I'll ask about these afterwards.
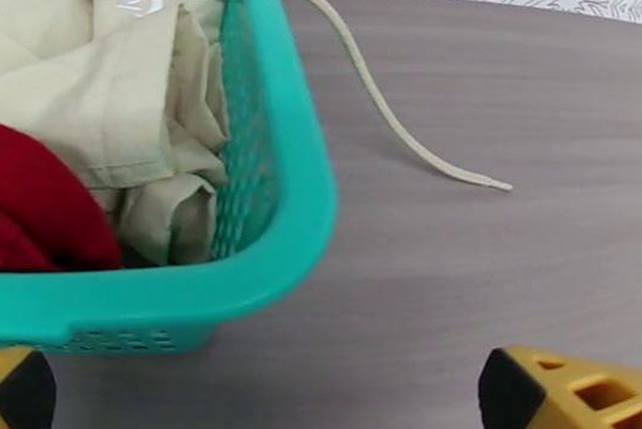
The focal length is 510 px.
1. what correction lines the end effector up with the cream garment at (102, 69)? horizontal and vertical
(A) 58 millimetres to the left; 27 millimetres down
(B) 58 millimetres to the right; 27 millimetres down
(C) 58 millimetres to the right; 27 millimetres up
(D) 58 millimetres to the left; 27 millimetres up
D
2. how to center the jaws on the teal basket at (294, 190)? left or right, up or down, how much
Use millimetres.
10 millimetres to the right; 16 millimetres up.
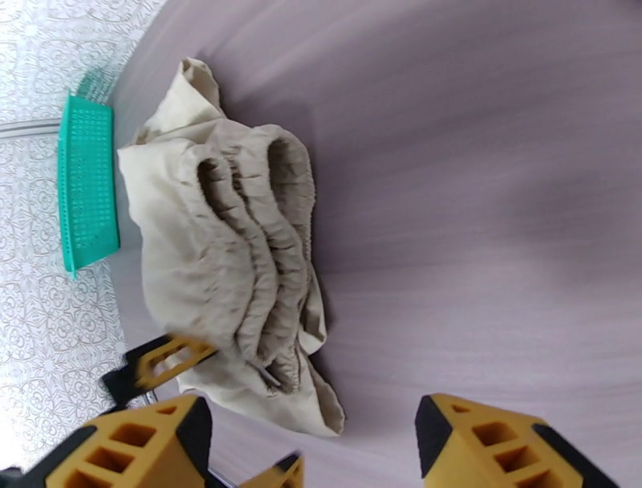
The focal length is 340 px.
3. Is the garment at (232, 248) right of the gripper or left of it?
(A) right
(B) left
B
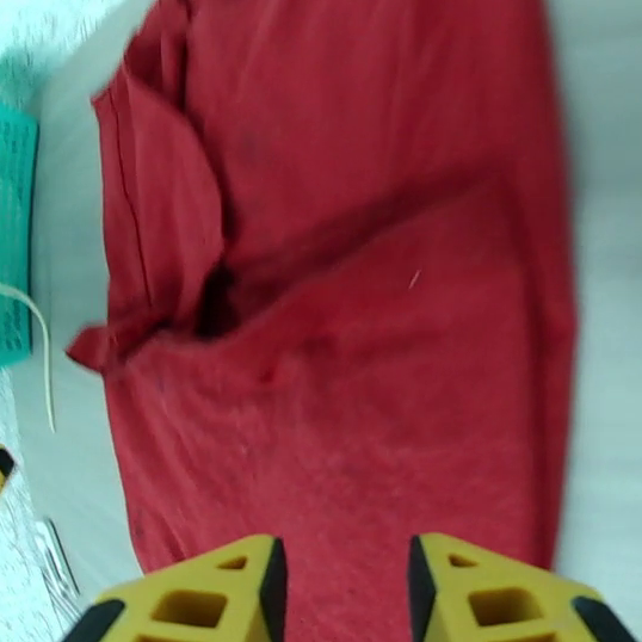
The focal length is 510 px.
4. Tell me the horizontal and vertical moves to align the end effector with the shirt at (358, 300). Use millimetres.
2 millimetres to the left; 0 millimetres up.
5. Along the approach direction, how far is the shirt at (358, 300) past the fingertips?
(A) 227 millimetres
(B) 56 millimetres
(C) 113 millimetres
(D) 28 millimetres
C
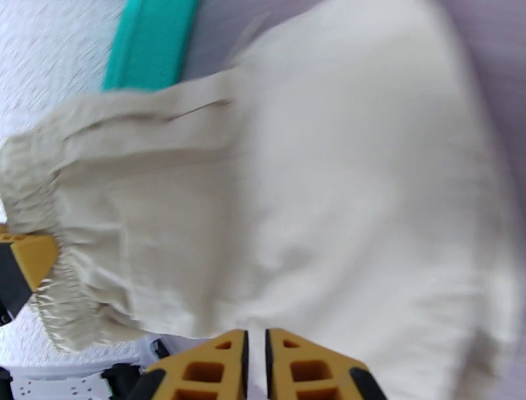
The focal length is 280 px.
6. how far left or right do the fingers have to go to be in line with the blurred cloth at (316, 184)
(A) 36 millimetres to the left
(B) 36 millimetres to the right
B
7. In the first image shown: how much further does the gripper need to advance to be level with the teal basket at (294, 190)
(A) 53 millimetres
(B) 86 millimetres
A
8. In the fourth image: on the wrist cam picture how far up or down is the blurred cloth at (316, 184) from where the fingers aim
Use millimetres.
7 millimetres up.
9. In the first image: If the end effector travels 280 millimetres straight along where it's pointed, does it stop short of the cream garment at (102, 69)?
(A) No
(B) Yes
A
